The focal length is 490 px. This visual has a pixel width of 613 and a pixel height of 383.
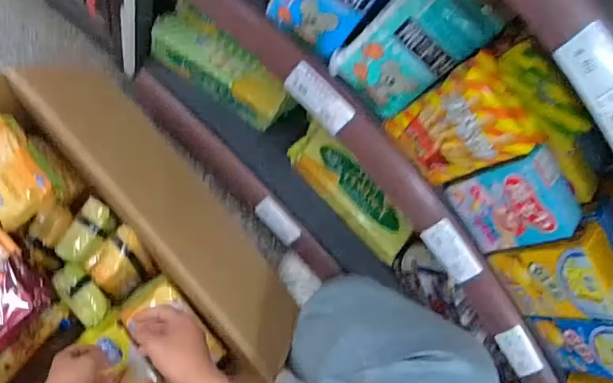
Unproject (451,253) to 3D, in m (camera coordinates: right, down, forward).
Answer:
(0.169, 0.063, 0.545)

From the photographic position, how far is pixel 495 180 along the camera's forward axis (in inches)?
18.11

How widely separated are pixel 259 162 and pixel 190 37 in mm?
222

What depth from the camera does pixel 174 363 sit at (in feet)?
1.424

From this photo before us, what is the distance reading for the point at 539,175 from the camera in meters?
0.412

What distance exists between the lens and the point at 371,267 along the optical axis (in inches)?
30.90

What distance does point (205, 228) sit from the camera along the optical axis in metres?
0.593

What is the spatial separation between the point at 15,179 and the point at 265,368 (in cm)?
39.6

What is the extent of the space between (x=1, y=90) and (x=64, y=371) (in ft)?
1.284

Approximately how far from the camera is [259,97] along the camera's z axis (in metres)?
0.700

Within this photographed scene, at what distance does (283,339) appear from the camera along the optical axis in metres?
0.639

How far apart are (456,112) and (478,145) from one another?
0.125 feet

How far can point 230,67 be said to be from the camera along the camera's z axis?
70.5 cm

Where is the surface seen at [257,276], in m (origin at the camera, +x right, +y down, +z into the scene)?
(-0.067, 0.115, 0.651)

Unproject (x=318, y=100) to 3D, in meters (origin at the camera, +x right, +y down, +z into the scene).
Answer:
(0.016, -0.098, 0.527)

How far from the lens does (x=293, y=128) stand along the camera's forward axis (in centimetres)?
77.1
